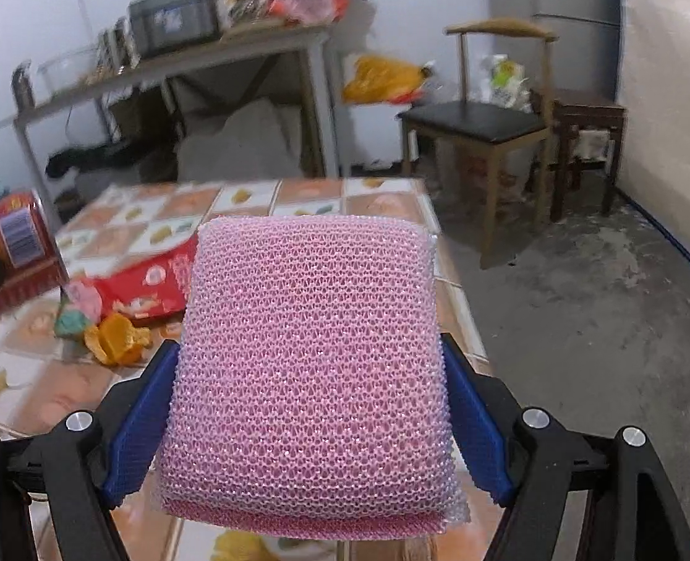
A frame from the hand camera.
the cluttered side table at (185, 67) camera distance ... 822mm
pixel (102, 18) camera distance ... 1664mm
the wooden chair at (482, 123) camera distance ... 1006mm
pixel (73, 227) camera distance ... 559mm
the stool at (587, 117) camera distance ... 1023mm
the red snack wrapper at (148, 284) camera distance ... 392mm
